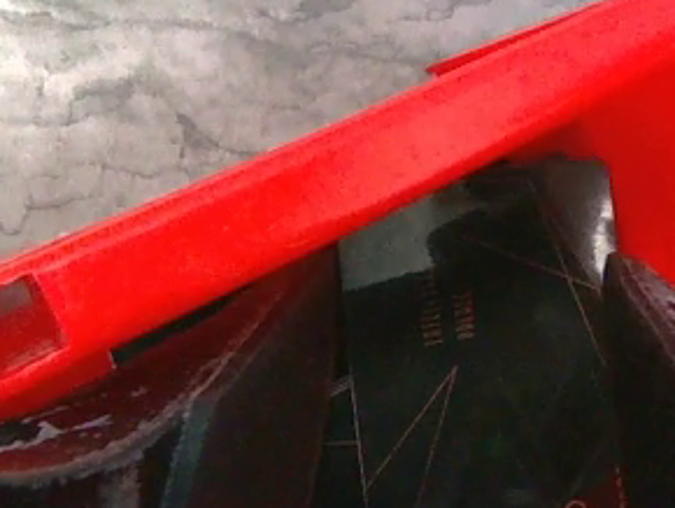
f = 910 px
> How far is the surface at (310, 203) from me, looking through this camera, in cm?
8.9
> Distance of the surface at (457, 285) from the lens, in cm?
15.2
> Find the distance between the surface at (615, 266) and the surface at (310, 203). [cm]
6.3
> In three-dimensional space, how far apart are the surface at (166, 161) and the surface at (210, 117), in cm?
1.1
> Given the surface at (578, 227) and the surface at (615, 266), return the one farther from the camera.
surface at (578, 227)
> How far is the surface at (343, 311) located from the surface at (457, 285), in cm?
1.9
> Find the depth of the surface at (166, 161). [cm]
16.1
